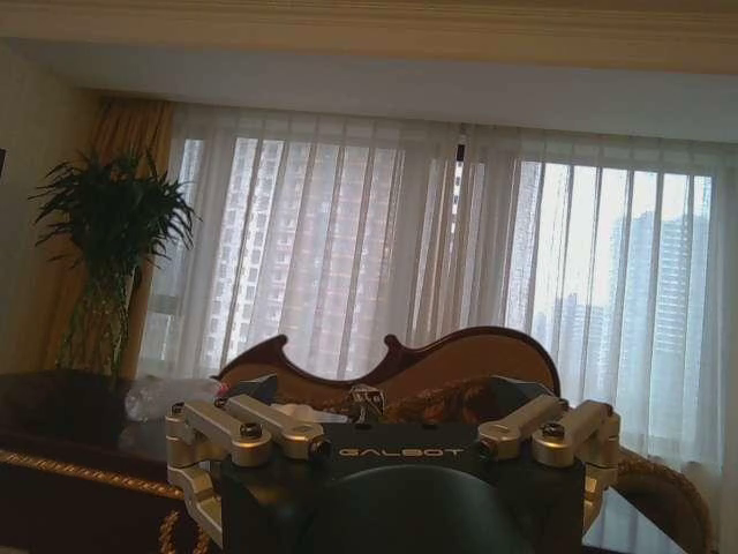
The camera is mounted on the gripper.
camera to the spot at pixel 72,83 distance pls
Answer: Approximately 285.7 centimeters.
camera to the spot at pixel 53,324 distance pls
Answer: Approximately 292.9 centimeters.
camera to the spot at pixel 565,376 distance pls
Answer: Approximately 263.3 centimeters.
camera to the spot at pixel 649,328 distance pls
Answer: Approximately 263.8 centimeters.
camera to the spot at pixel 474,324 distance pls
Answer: Approximately 276.2 centimeters.
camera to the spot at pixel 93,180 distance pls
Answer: Approximately 223.1 centimeters.
